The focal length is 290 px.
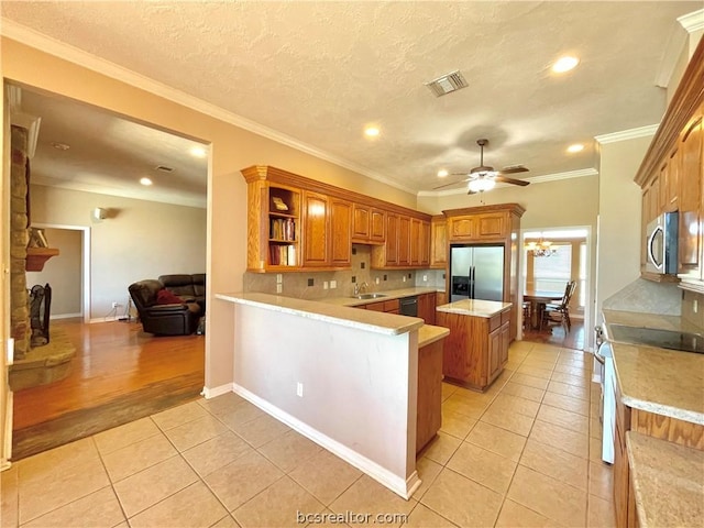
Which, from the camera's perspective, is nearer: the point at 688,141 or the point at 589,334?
the point at 688,141

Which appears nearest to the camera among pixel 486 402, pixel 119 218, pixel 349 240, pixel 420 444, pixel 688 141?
pixel 688 141

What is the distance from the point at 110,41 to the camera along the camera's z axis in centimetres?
210

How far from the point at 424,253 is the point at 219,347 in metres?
4.14

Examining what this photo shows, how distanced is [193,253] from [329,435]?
24.4 feet

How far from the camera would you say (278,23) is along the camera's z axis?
1.92 meters

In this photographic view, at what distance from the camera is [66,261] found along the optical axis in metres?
7.13

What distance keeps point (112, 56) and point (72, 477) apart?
301 centimetres

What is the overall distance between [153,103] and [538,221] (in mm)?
5766

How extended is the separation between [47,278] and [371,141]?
804cm

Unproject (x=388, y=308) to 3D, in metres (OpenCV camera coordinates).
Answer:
(0.55, 0.66, 4.36)

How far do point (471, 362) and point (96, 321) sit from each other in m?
7.70

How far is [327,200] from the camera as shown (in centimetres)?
383

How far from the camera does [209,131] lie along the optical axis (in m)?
2.99

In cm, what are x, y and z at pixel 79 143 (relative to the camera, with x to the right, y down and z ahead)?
(-376, -166, 405)

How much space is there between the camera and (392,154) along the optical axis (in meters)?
4.28

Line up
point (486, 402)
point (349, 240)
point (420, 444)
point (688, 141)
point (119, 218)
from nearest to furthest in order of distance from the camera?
point (688, 141), point (420, 444), point (486, 402), point (349, 240), point (119, 218)

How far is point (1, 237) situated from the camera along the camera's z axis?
2002mm

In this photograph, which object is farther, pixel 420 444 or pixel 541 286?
pixel 541 286

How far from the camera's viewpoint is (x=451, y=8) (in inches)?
69.5

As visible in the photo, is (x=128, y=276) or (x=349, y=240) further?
(x=128, y=276)

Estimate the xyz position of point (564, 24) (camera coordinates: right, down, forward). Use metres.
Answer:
(1.36, -1.53, 1.88)

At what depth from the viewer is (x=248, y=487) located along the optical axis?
1.85 meters
